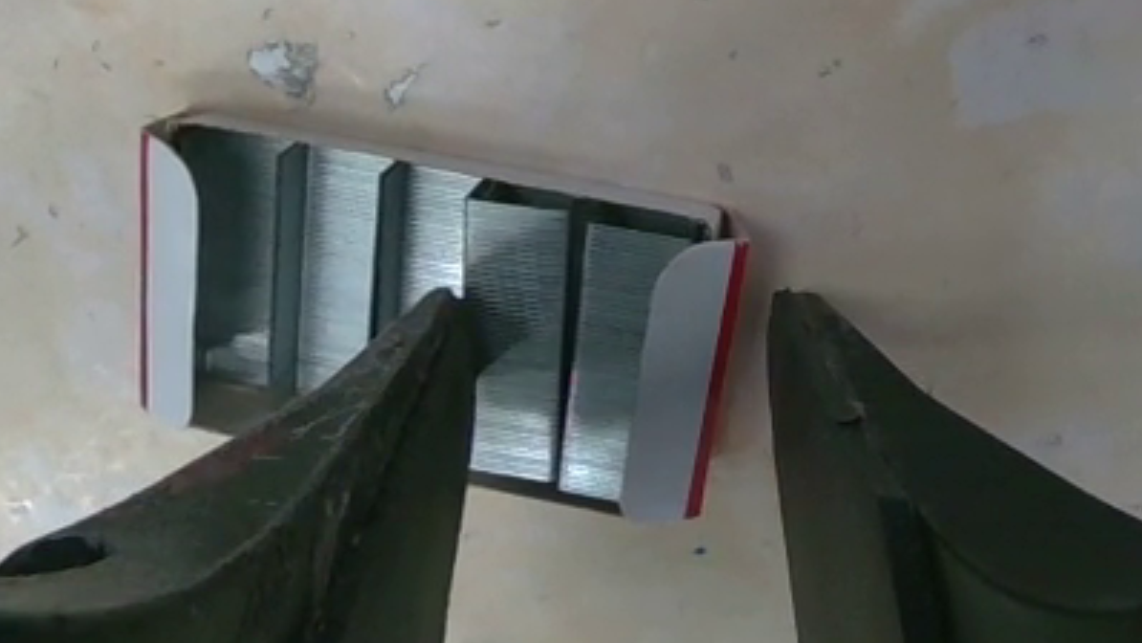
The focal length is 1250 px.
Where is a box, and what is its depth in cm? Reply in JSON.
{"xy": [308, 233], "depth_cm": 15.0}
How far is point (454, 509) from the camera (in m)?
0.132
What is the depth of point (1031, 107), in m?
0.140
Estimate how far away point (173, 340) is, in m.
0.151
